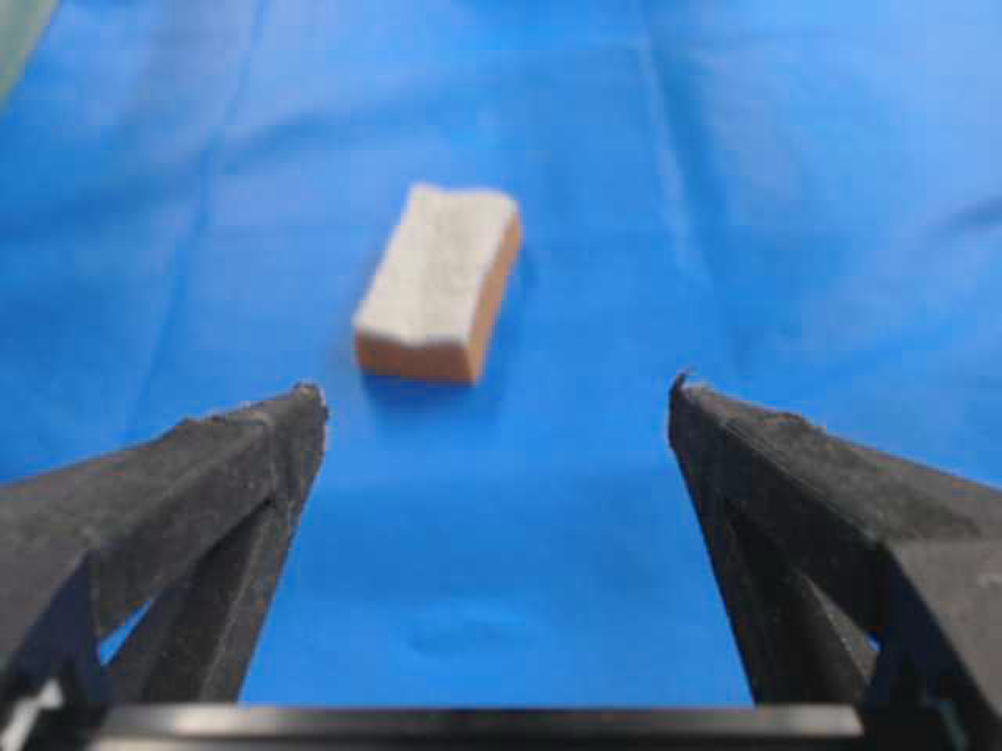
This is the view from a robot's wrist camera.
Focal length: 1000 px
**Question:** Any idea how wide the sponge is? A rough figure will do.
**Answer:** roughly 6 centimeters

